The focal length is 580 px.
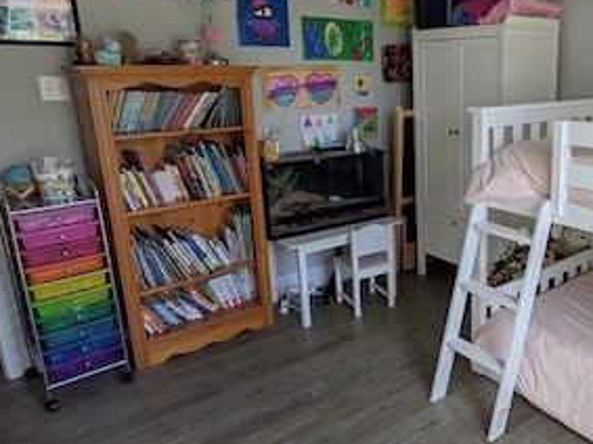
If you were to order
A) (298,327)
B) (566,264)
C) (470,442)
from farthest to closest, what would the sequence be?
(298,327), (566,264), (470,442)

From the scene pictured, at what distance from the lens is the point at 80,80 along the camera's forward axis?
2729 mm

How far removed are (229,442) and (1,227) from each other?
1.35 m

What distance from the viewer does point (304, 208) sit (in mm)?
3325

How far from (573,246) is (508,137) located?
2.62 ft

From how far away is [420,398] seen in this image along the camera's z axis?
2.39 m

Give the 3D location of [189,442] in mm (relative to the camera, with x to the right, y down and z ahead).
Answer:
(-362, 827, 2376)

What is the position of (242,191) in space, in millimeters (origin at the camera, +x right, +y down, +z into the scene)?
(-235, -155, 3075)

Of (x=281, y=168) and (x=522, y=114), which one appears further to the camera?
(x=281, y=168)

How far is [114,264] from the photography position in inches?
112

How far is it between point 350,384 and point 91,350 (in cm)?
112

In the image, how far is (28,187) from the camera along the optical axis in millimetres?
2728

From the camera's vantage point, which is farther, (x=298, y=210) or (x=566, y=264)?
(x=298, y=210)

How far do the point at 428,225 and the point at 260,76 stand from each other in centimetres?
132

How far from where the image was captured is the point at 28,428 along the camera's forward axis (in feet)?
8.61

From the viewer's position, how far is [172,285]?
9.76 feet

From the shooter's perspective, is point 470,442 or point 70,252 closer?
point 470,442

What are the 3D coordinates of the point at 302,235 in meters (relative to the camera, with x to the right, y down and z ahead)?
(0.06, 0.07, 3.21)

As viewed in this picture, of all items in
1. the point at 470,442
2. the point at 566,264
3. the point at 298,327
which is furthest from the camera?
the point at 298,327

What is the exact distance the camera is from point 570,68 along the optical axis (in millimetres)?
2934

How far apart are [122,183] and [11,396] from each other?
1.01 m

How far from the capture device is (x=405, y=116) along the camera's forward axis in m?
3.54

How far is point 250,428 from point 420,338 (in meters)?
0.95
